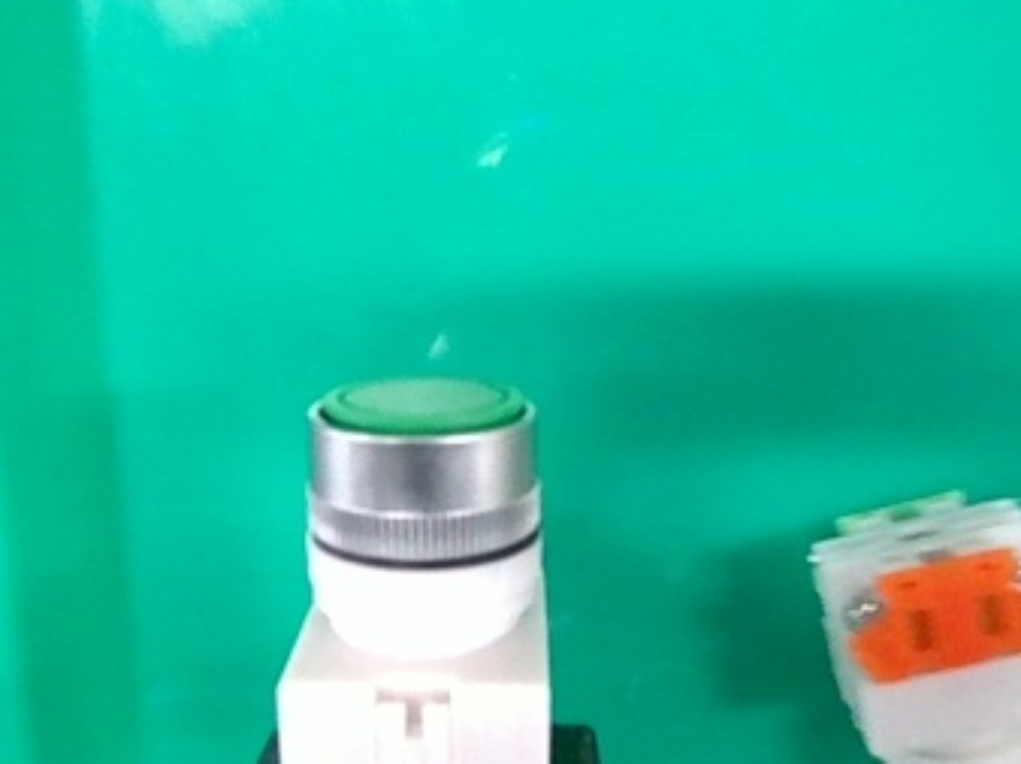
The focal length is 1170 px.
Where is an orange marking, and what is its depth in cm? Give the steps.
Position in the image: (959, 611)
Edge pixels: (947, 561), (969, 661)
Apparent span = √((969 - 947)² + (661 - 561)²) = 102 px
Actual span ≈ 1.8 cm
Distance from the camera = focal length × actual span / apparent span = 1170 × 1.8 / 102 = 20.6 cm
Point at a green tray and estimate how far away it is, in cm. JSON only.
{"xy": [883, 89], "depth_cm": 20.2}
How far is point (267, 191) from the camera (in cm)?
21.0
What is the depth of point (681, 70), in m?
0.202
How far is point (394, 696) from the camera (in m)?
0.131
